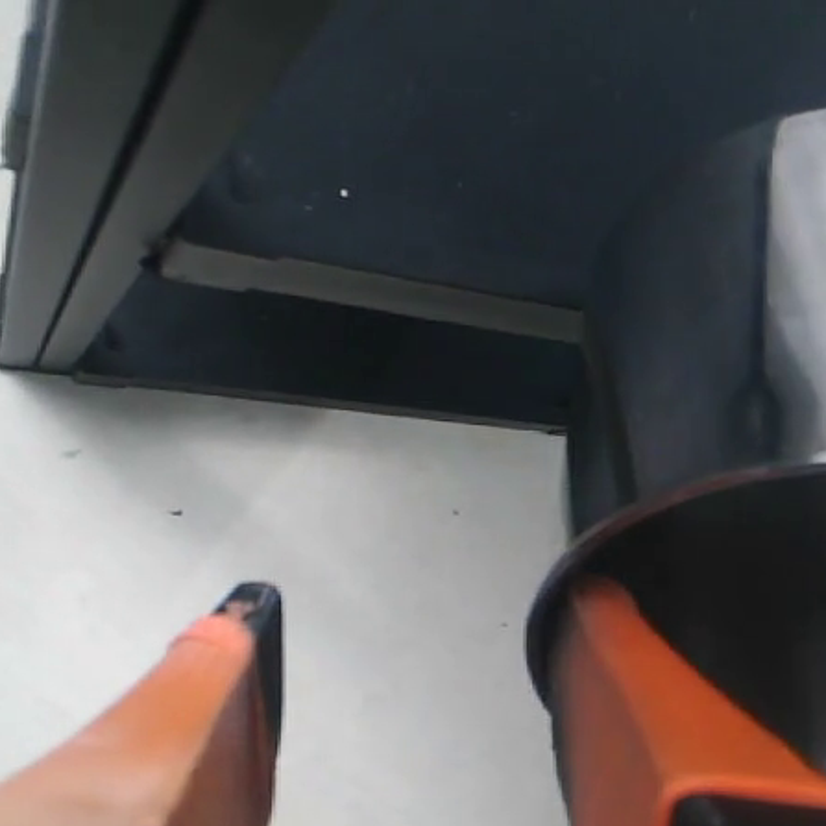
The gripper should point straight at the steel mug near (802, 296). How far must it move in each in-plane direction, in cm? Format: JSON Count right and up as positive.
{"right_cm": 4.7, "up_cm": 4.5}

What forward advance puts the fingertips level with the steel mug near (802, 296), in cm? Format: JSON
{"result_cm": 1.0}

